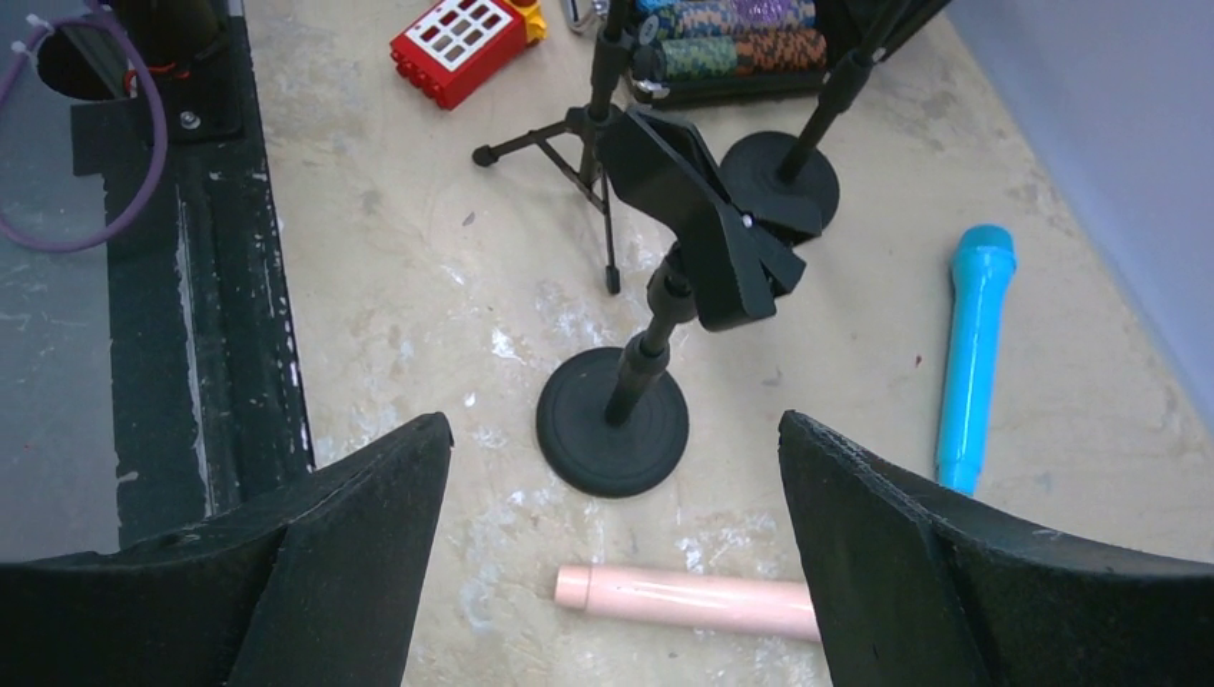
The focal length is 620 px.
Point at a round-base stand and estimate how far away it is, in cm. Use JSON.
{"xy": [613, 461], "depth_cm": 42.8}
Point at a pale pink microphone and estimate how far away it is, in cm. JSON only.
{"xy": [752, 607], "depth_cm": 38.8}
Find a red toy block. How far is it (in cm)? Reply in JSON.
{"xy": [461, 42], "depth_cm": 51.2}
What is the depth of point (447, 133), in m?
0.524
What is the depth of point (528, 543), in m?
0.415
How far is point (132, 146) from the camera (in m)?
0.466
